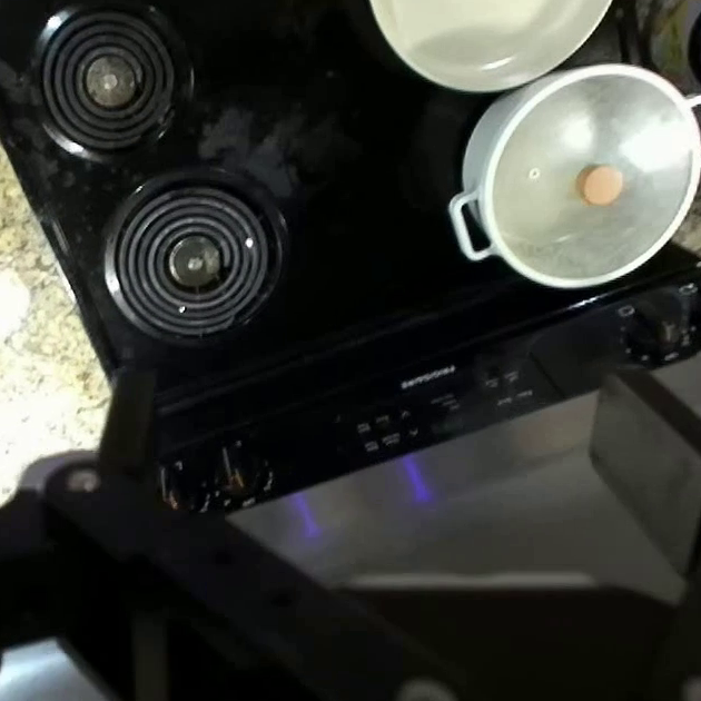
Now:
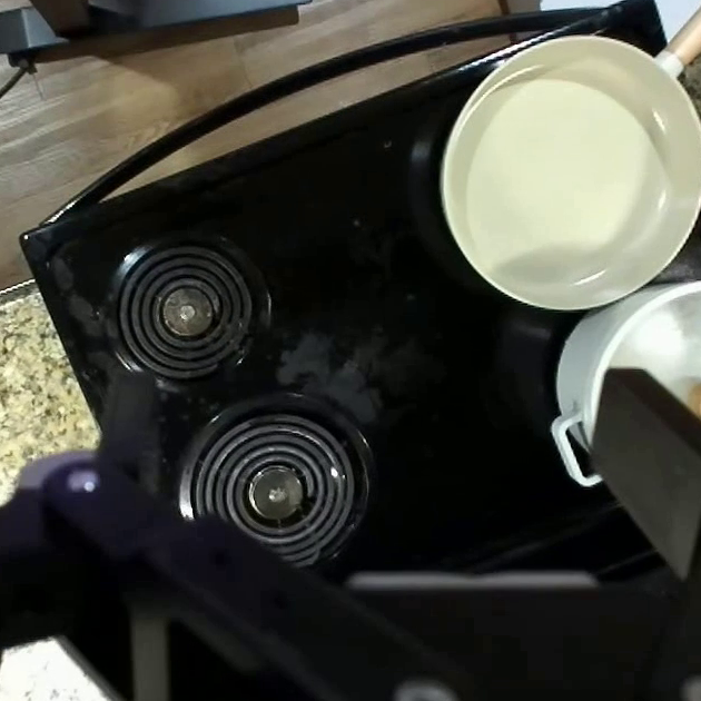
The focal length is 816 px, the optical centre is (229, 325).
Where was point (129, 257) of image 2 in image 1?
[52, 21]
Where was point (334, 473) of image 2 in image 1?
[249, 245]
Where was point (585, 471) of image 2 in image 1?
[477, 247]
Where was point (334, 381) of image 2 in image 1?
[253, 156]
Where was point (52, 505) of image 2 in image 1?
on the gripper
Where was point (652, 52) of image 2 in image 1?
out of view
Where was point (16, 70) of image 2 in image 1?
out of view
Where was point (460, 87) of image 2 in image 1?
out of view
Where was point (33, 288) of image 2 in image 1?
out of view
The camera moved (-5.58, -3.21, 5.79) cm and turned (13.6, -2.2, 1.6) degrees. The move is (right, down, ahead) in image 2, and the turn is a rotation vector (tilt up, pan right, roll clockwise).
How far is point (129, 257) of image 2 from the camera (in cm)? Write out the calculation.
In image 1: (52, 21)
Lens distortion: small
Corrected for the turn = (52, 21) rotated by (-13.6, 2.2, -1.6) degrees = (88, 233)
Disparity in x = 88 − 129 = -41 px
Pixels from centre = 88 − 229 = -141 px
Depth = (focal length × move right − pixels from centre × move ahead) / disparity = (816 × (-5.58) − (-141) × 5.79) / (-41) = (-4553.28 − (-816.39)) / (-41) = -3736.89 / (-41) = 91.1 cm
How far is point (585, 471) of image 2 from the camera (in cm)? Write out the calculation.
In image 1: (477, 247)
Lens distortion: small
Corrected for the turn = (477, 247) rotated by (-13.6, 2.2, -1.6) degrees = (513, 434)
Disparity in x = 513 − 585 = -72 px
Pixels from centre = 513 − 229 = 284 px
Depth = (focal length × move right − pixels from centre × move ahead) / disparity = (816 × (-5.58) − 284 × 5.79) / (-72) = (-4553.28 − 1644.36) / (-72) = -6197.64 / (-72) = 86.1 cm
